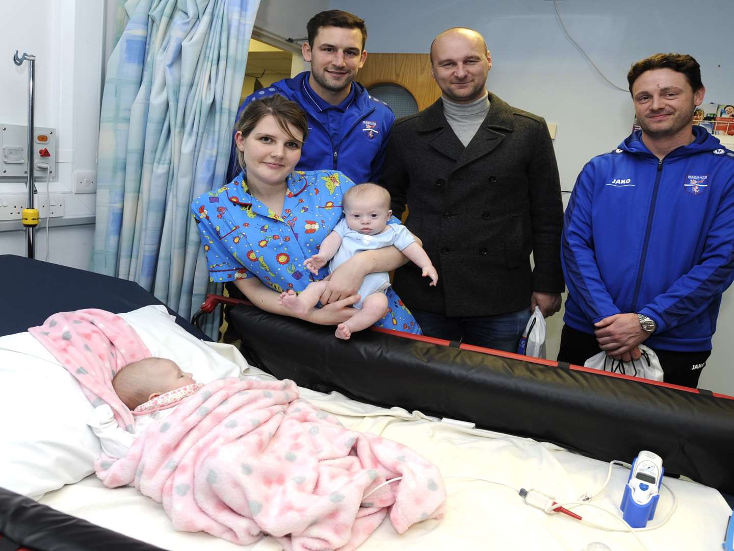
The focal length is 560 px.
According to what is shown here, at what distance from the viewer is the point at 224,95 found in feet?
7.27

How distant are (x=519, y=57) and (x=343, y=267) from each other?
8.14 feet

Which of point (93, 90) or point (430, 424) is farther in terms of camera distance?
point (93, 90)

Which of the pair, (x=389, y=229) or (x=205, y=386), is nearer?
(x=205, y=386)

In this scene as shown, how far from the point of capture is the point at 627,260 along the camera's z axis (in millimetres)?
1804

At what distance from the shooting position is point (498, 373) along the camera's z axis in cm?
154

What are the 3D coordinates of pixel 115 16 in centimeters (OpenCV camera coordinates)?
(-100, -103, 227)

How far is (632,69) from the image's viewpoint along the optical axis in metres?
1.80

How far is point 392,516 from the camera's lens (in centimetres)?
114

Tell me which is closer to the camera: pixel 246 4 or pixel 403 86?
pixel 246 4

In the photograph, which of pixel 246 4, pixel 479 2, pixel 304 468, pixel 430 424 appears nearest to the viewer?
pixel 304 468

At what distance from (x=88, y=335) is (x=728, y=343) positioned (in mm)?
3500

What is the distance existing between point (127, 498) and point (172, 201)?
1339 mm

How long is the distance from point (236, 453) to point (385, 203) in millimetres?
900

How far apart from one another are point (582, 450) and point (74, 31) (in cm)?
223

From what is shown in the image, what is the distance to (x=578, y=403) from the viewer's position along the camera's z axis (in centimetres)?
145

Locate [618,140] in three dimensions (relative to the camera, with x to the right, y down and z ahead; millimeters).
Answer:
(1540, -828, 3355)

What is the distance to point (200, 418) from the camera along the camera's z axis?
1.22 m

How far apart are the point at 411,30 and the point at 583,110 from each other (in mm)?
1243

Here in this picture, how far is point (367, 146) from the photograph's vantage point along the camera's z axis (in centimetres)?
210

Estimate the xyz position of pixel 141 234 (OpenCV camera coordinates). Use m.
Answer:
(-0.90, -0.17, 2.30)

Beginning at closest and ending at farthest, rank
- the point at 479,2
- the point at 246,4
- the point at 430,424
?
the point at 430,424
the point at 246,4
the point at 479,2

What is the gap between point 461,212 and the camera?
200 centimetres
